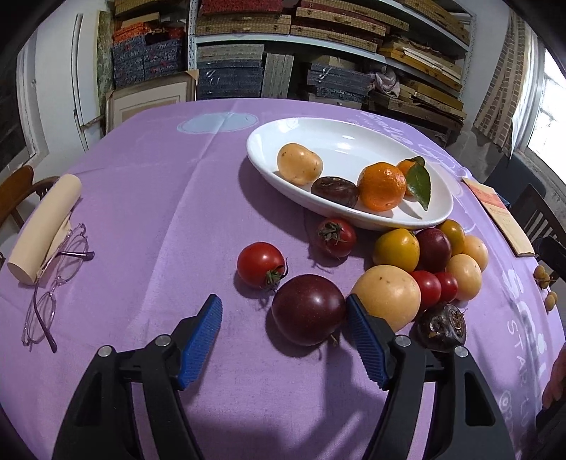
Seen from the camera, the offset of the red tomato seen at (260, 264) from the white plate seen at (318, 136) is 6.7 centimeters left, 17.4 centimeters down and 17.8 centimeters back.
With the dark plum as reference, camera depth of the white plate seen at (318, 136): farther.
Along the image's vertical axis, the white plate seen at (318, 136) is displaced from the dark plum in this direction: up.
